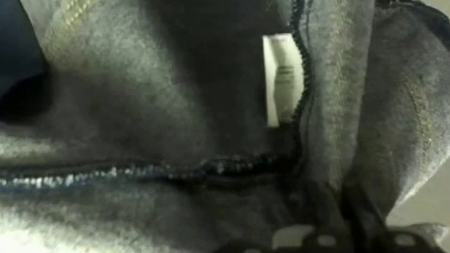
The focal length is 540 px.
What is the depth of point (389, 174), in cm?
16.5
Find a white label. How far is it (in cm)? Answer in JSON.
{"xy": [284, 81], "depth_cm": 17.3}
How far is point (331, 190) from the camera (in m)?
0.159
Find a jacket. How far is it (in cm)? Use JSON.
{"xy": [157, 75], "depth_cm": 18.1}
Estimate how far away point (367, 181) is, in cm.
16.3
